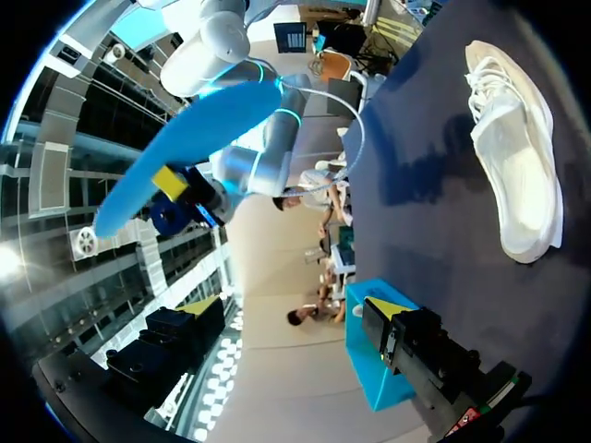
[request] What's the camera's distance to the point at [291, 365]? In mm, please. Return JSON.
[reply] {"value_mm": 1799}
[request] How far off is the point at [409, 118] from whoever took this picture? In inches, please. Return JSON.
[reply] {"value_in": 14.5}
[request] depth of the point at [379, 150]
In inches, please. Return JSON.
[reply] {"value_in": 22.6}
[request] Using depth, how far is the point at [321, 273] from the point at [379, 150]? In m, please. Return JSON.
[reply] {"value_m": 2.169}
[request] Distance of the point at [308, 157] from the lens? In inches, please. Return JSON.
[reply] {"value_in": 79.9}
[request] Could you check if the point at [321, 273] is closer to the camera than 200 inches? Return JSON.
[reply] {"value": true}
